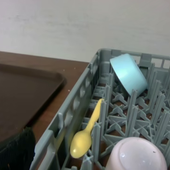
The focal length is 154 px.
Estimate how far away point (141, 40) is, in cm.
57.0
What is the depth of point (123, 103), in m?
0.401
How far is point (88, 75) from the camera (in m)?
0.352
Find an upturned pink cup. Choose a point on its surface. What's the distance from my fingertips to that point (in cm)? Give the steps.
Where the fingertips would meet: pixel (106, 140), depth: about 9.5 cm
Upturned pink cup: pixel (137, 153), depth: about 15.9 cm
Forward = object depth - fingertip depth = 15.9 - 9.5 = 6.4 cm
Right of the fingertips: about 3.1 cm
Down from the fingertips: about 3.7 cm
Distance = sqrt(forward^2 + right^2 + down^2) = sqrt(6.4^2 + 3.1^2 + 3.7^2) = 8.0 cm
